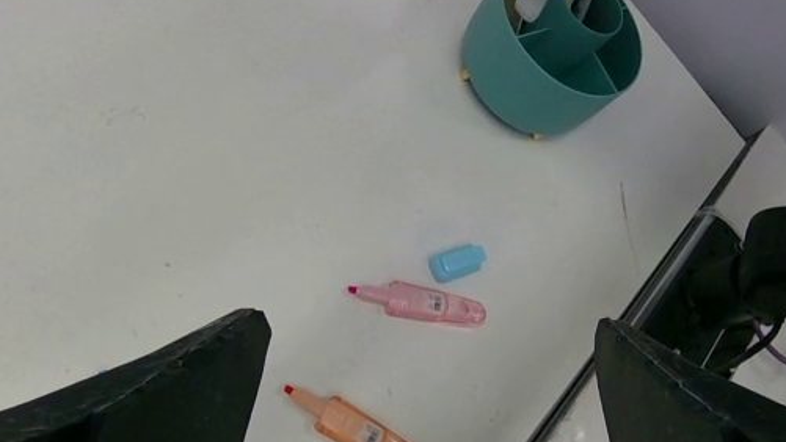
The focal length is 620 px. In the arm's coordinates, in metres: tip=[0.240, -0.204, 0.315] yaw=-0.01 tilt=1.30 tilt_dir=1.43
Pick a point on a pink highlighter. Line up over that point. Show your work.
Pink highlighter: pixel (405, 300)
Spot straight below the gripper: (243, 439)
Offset right in the picture ~ 0.104 m
Offset up in the picture ~ 0.108 m
Picture right, in the arm's axes = (cos(yaw), sin(yaw)) = (cos(-0.01), sin(-0.01)) = (1.000, -0.010)
Picture up, in the arm's axes = (-sin(yaw), cos(yaw)) = (0.010, 1.000)
Move = offset right * picture right + offset up * picture up = 0.104 * (1.000, -0.010) + 0.108 * (0.010, 1.000) = (0.105, 0.107) m
New position = tip + move = (0.240, -0.204) + (0.105, 0.107) = (0.345, -0.097) m
Length of the move = sqrt(0.105**2 + 0.107**2) = 0.150 m
Already lined up (within 0.02 m)? 0.150 >= 0.02, so no
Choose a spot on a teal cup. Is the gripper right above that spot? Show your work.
Teal cup: pixel (543, 77)
Spot straight below the gripper: (243, 439)
Offset right in the picture ~ 0.182 m
Offset up in the picture ~ 0.283 m
Picture right, in the arm's axes = (cos(yaw), sin(yaw)) = (cos(-0.01), sin(-0.01)) = (1.000, -0.010)
Picture up, in the arm's axes = (-sin(yaw), cos(yaw)) = (0.010, 1.000)
Move = offset right * picture right + offset up * picture up = 0.182 * (1.000, -0.010) + 0.283 * (0.010, 1.000) = (0.185, 0.281) m
New position = tip + move = (0.240, -0.204) + (0.185, 0.281) = (0.425, 0.077) m
Length of the move = sqrt(0.185**2 + 0.281**2) = 0.336 m
Lined up (within 0.02 m)? 0.336 >= 0.02, so no
